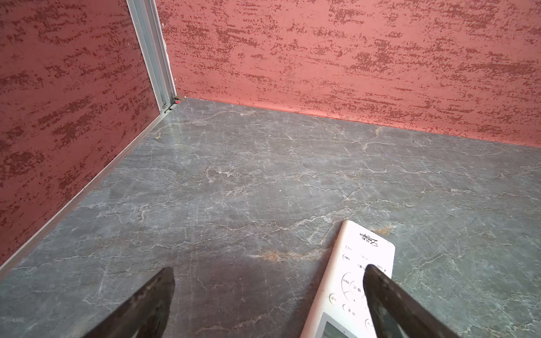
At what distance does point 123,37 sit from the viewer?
1.085ft

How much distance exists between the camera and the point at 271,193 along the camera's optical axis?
10.11 inches

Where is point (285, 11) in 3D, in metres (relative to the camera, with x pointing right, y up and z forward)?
(0.031, 0.258, 0.335)

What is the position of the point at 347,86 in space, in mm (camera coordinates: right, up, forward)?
(166, 160, 401)

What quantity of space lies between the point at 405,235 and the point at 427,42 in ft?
1.068

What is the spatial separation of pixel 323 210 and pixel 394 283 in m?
0.166

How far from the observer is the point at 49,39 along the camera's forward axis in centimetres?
22.9

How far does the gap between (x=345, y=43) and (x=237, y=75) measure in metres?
0.221

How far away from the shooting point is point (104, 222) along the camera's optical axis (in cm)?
20.9

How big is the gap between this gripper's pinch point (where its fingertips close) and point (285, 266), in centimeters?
10.8

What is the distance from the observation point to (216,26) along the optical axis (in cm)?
36.3

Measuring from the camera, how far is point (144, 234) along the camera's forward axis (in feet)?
0.667

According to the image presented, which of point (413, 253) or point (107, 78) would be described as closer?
point (413, 253)

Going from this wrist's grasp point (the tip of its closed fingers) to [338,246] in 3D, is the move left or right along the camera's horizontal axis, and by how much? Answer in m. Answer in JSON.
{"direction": "right", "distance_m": 0.073}

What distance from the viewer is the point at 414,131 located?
40.5cm

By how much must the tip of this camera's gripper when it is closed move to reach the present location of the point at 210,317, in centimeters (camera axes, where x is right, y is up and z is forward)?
(-4.7, -6.6, 6.5)

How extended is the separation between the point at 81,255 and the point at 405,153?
47.3cm

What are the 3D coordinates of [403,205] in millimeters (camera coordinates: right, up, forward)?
(185, -48, 261)

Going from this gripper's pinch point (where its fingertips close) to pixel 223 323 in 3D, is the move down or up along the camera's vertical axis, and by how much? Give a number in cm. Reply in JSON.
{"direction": "down", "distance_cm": 6.9}

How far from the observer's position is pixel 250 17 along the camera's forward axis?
1.141 ft

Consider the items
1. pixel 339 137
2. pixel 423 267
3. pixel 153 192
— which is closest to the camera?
pixel 423 267

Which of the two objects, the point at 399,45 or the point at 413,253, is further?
the point at 399,45

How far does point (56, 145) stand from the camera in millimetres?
251

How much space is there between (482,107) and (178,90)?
662 mm

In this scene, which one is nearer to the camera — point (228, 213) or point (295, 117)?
point (228, 213)

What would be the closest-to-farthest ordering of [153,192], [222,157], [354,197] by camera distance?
[153,192]
[354,197]
[222,157]

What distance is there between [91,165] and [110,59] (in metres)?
0.163
